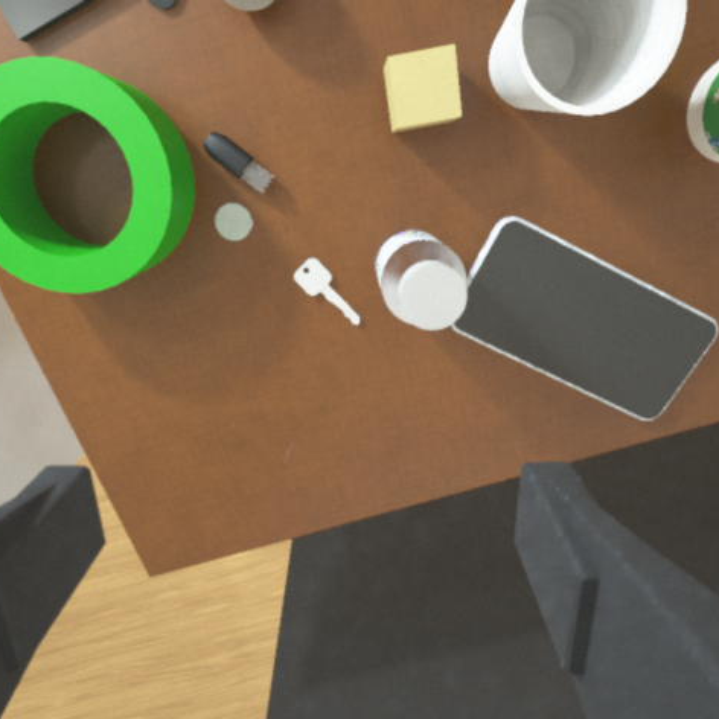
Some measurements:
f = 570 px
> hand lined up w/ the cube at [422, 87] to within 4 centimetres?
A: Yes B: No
B
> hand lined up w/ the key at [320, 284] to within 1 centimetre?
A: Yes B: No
B
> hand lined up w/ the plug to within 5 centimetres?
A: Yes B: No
B
